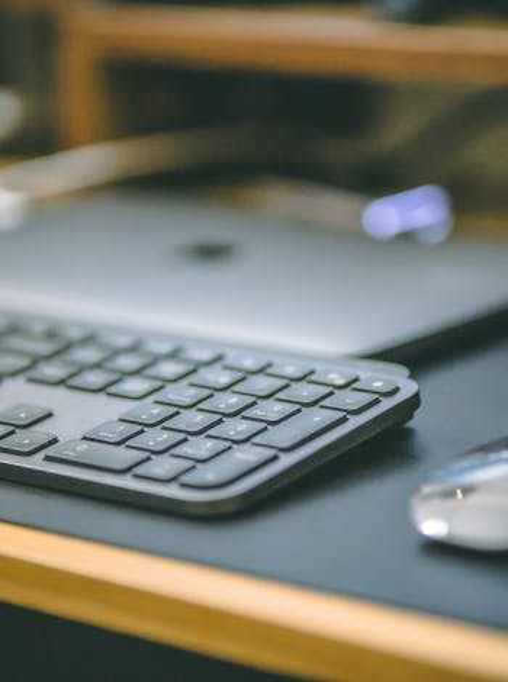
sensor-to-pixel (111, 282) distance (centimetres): 80
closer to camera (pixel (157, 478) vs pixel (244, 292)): pixel (157, 478)
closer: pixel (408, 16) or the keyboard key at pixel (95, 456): keyboard key at pixel (95, 456)
